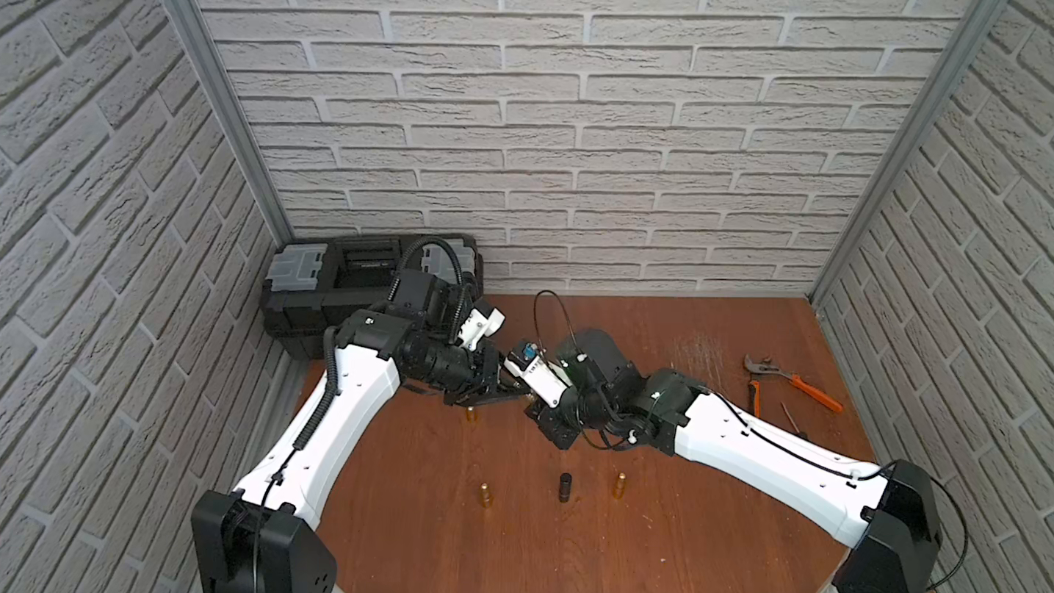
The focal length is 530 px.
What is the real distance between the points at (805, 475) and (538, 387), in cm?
32.5
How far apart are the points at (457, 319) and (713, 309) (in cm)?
74.5
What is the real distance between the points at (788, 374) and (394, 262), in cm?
81.7
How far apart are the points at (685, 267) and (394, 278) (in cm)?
77.4
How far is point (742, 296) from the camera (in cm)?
125.6
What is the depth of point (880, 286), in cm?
105.6
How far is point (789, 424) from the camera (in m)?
1.008
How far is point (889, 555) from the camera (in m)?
0.418
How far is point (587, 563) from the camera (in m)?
0.857
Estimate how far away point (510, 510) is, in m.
0.911
